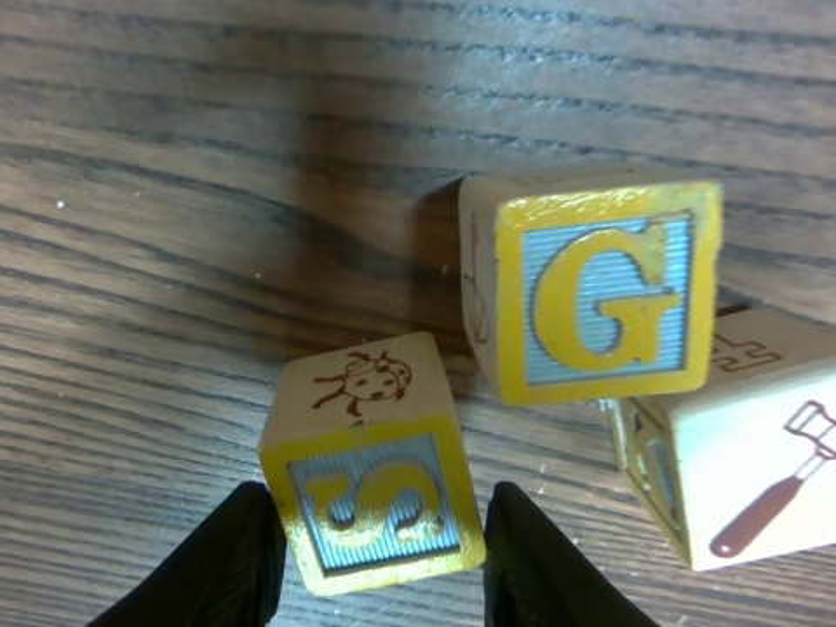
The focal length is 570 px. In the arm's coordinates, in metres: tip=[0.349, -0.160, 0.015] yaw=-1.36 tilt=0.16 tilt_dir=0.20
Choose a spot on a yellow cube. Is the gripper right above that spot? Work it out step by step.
Yellow cube: at (359, 450)
Going straight down, the gripper lands at: (358, 514)
Gap right in the picture ~ 0.000 m
Gap up in the picture ~ 0.019 m
Picture right, in the arm's axes = (cos(yaw), sin(yaw)) = (cos(-1.36), sin(-1.36)) = (0.209, -0.978)
Picture up, in the arm's axes = (-sin(yaw), cos(yaw)) = (0.978, 0.209)
Move = gap right * picture right + gap up * picture up = 0.000 * (0.209, -0.978) + 0.019 * (0.978, 0.209) = (0.019, 0.004) m
Goal = tip + move = (0.349, -0.160) + (0.019, 0.004) = (0.368, -0.156) m
Distance to move = sqrt(0.019**2 + 0.004**2) = 0.019 m
Lined up (within 0.02 m)? 0.019 < 0.02, so yes
